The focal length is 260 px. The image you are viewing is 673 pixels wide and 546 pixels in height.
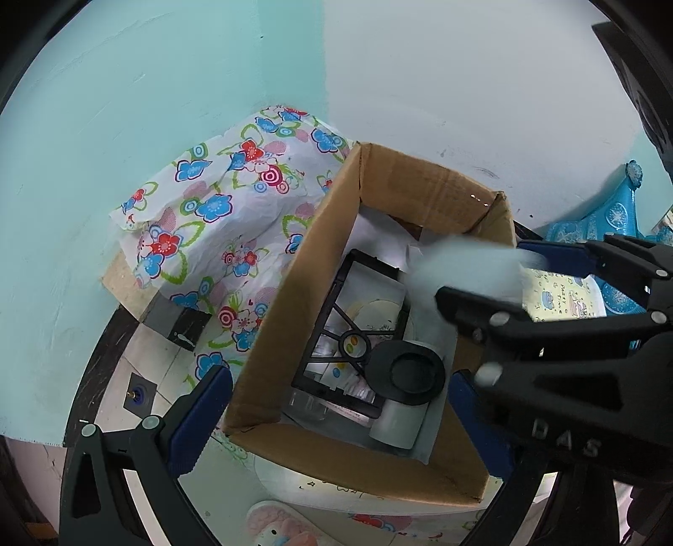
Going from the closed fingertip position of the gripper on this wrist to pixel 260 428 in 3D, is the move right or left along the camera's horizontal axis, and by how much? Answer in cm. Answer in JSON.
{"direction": "left", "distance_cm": 4.9}

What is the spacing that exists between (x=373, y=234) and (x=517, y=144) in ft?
1.717

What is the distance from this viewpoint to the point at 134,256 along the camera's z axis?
1.384ft

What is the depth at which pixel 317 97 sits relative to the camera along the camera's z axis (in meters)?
0.586

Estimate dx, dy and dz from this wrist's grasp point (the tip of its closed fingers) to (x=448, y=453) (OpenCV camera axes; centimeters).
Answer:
(8.1, 8.4, 1.5)

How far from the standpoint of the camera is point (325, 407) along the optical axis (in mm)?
239

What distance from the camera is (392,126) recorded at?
58.6 centimetres

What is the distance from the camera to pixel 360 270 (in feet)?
0.988

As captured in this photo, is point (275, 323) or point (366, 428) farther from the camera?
point (366, 428)

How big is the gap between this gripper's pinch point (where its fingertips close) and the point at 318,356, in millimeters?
126

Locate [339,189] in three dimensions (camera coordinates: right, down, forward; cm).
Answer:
(0.2, -7.7, 19.2)

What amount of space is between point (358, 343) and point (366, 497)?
186 millimetres

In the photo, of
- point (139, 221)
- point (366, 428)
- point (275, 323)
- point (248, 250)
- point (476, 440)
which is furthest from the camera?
point (248, 250)

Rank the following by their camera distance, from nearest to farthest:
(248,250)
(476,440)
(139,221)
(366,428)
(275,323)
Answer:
1. (476,440)
2. (275,323)
3. (366,428)
4. (139,221)
5. (248,250)

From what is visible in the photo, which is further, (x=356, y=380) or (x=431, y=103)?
(x=431, y=103)

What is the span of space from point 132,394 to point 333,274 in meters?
0.679

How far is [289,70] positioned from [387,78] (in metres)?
0.281

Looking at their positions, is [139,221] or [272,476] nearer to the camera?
[272,476]

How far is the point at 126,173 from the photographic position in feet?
1.318

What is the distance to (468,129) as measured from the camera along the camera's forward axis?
0.492 meters

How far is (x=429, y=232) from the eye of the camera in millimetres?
269

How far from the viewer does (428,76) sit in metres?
0.417

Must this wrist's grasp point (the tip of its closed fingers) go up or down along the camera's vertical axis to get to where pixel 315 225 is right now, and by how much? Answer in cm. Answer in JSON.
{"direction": "up", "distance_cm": 7.7}

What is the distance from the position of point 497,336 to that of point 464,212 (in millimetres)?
181

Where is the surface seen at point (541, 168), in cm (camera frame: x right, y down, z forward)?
(53.2, -31.0, 45.7)

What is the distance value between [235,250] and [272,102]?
1.636 ft

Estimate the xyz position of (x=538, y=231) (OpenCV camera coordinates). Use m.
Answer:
(0.628, -0.177, 0.611)
